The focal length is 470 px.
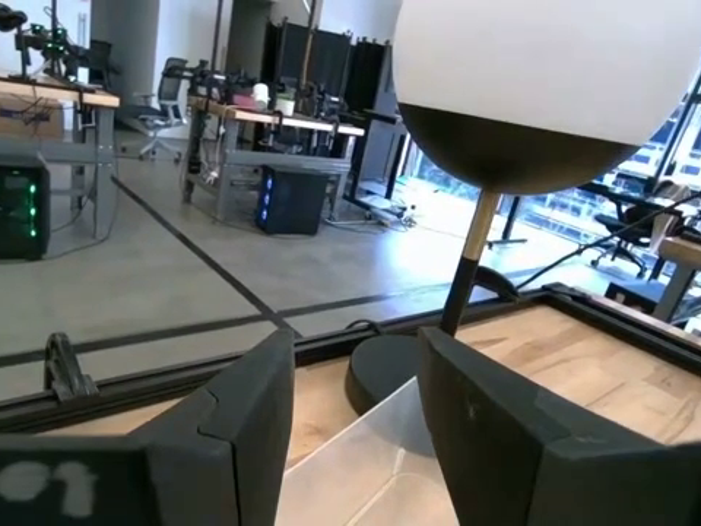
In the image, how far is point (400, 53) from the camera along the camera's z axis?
0.326 metres

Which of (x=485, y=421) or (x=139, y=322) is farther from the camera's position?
(x=139, y=322)

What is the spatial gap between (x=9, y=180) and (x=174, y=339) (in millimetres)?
1157

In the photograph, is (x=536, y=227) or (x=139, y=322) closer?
(x=139, y=322)

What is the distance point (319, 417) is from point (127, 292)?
7.183ft

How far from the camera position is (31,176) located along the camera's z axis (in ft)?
7.257

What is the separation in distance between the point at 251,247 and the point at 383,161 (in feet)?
7.097

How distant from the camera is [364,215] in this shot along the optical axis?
476.9 cm

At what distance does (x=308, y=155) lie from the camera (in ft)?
12.403

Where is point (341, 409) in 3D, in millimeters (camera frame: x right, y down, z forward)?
(-9, 125, 403)

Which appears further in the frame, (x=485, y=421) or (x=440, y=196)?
(x=440, y=196)

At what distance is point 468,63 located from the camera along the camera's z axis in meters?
0.289

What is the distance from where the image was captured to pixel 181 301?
233.8cm

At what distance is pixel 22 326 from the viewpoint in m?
1.819

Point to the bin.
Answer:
[387,437]

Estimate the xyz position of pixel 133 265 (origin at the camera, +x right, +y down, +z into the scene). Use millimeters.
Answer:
(-1225, 12, 2584)

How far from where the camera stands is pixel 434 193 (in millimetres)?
5293

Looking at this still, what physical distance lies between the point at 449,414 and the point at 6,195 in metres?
2.698
